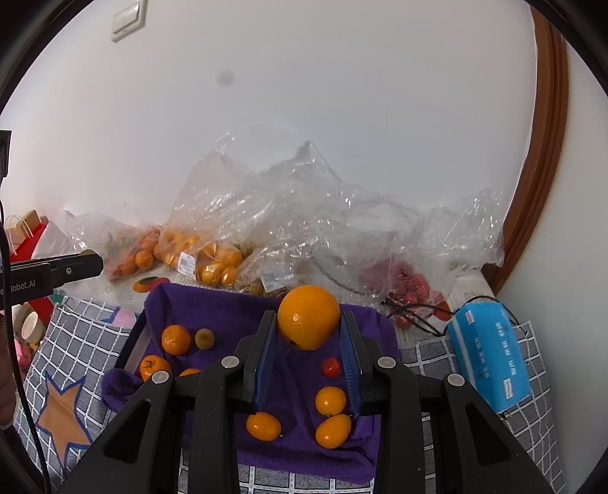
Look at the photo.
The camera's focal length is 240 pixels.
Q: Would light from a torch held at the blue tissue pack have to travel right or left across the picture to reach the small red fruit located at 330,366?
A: left
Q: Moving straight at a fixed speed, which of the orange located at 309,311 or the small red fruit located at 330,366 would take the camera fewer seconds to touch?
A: the orange
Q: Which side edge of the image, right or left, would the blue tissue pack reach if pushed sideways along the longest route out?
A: left
